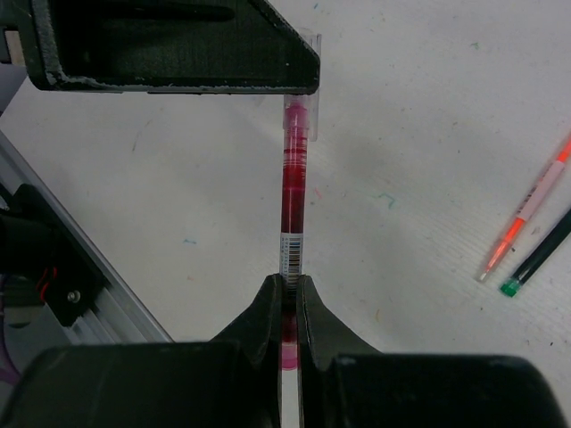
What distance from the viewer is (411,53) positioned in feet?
1.003

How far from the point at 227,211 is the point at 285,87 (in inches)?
9.26

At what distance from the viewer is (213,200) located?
1.155 ft

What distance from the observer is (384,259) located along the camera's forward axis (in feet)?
0.924

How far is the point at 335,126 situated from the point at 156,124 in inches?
8.38

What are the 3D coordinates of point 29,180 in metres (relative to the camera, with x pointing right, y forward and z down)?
(-0.351, 0.463, -0.052)

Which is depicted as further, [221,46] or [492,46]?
[492,46]

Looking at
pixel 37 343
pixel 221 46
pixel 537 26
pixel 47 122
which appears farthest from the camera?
pixel 47 122

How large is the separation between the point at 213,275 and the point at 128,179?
16.2cm

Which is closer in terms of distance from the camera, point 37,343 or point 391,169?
point 391,169

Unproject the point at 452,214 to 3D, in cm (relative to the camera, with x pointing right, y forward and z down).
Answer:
(12.3, 26.9, -0.4)

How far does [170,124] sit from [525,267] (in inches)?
14.28

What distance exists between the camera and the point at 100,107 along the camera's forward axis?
442mm

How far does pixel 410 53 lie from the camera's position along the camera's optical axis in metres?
0.306

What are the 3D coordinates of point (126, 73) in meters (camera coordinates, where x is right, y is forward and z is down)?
(-0.052, 0.108, -0.046)

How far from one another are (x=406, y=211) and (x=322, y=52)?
6.98 inches

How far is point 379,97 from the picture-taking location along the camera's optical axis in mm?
309

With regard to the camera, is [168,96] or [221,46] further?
[168,96]

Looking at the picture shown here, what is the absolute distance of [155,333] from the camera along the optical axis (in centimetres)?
34.2

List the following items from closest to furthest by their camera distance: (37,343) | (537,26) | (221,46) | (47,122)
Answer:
1. (221,46)
2. (537,26)
3. (37,343)
4. (47,122)

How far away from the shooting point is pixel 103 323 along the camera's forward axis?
0.371 metres

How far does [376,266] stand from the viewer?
0.283 m

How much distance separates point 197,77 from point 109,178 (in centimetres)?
35.1
